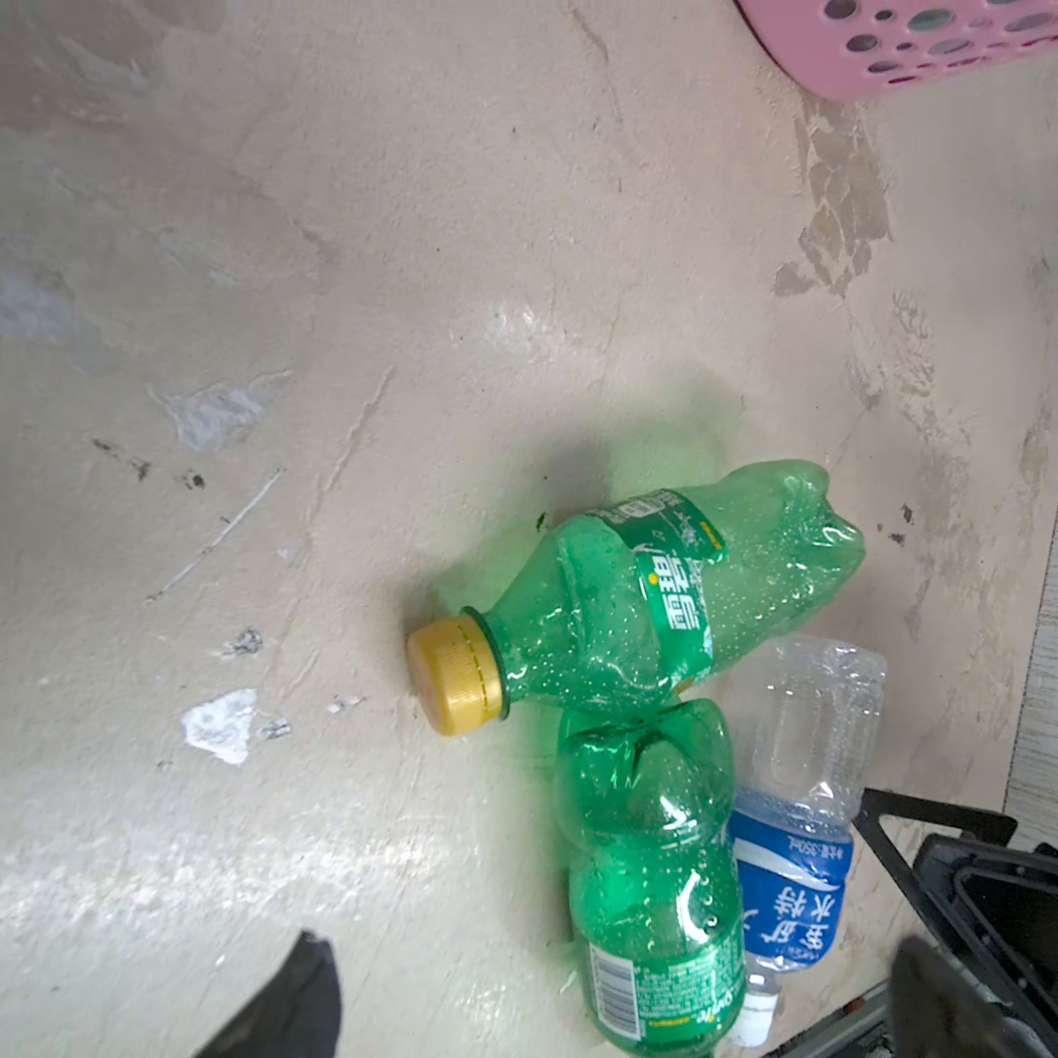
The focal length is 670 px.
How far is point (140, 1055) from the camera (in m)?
0.161
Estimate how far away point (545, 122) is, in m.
0.208
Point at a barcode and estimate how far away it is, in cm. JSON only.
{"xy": [614, 977], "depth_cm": 22.1}
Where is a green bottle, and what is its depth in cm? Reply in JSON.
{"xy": [661, 584], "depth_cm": 19.5}
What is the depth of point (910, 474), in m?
0.425
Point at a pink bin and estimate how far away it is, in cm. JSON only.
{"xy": [855, 47], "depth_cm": 25.7}
